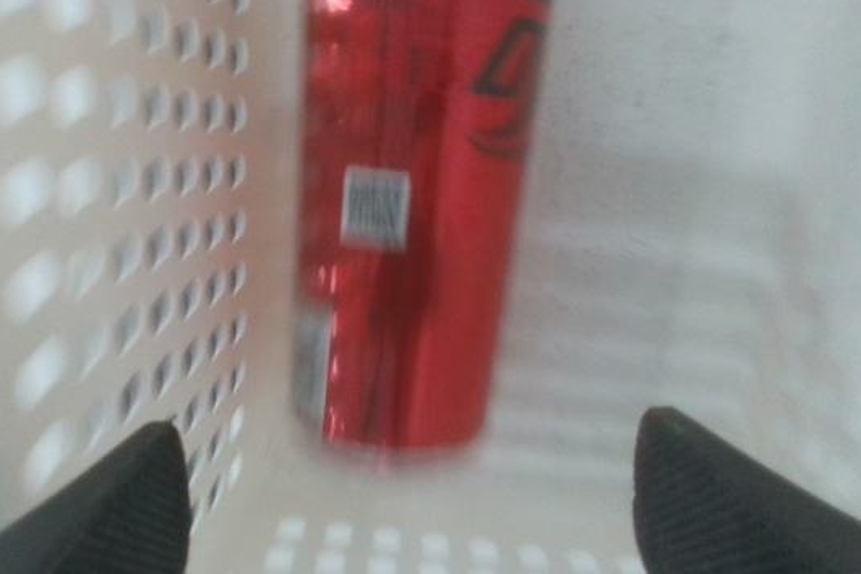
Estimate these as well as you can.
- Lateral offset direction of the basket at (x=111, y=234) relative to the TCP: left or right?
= left
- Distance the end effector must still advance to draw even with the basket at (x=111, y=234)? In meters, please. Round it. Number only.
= 0.05
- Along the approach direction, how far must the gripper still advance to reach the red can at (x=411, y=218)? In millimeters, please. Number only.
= 79
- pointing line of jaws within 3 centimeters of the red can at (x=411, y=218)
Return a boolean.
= True
